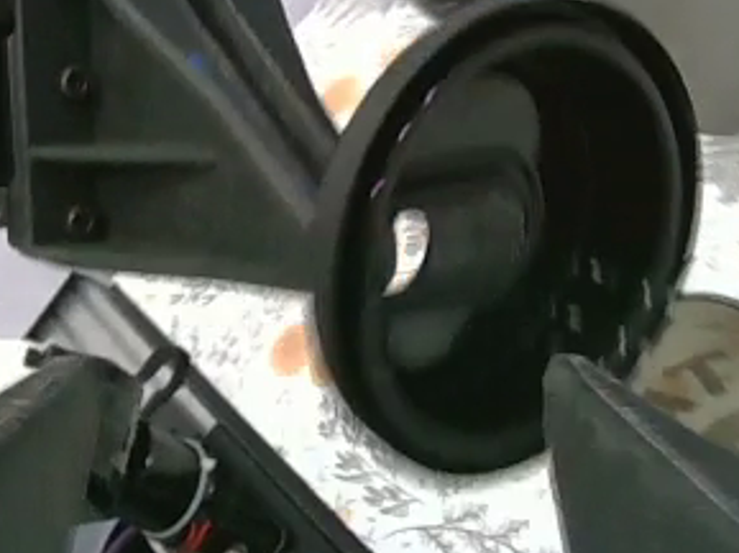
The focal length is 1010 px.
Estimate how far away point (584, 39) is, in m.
0.168
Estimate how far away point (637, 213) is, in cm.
19.5
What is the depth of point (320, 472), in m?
0.595
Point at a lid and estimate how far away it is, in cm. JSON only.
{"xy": [533, 134], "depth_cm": 19.1}
